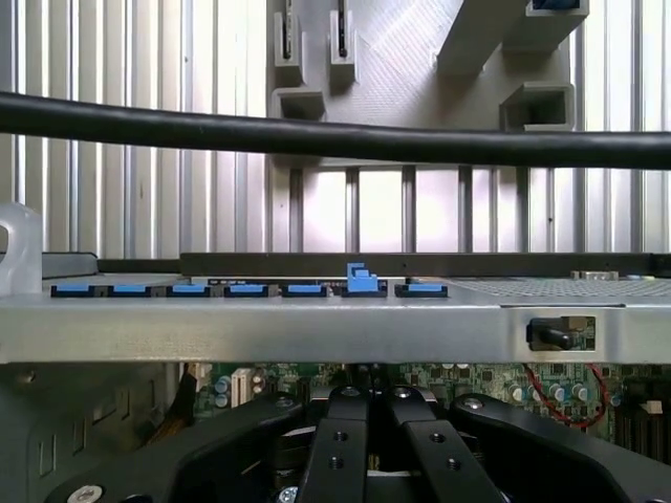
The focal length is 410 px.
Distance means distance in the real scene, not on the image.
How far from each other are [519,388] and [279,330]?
0.682 feet

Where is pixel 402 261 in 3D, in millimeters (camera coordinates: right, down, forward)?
(44, 3, 271)

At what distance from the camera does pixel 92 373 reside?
178 millimetres

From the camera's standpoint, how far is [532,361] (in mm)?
118

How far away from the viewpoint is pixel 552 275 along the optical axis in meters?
0.27

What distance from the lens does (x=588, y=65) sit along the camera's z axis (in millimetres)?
287

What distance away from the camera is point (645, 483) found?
0.238 feet

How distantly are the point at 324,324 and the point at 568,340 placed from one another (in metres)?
0.07

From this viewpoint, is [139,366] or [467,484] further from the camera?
[139,366]

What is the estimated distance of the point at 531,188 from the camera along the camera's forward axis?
288mm

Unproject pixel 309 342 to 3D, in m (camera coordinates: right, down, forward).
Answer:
(-0.007, 0.025, 0.118)

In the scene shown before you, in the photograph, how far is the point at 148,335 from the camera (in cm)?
11.9

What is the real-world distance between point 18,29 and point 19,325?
28.9cm

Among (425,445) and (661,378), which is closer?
(425,445)

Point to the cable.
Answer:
[315, 136]

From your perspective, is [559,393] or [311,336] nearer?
[311,336]

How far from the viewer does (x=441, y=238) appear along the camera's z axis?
0.29 m

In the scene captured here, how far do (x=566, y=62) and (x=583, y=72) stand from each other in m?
0.02
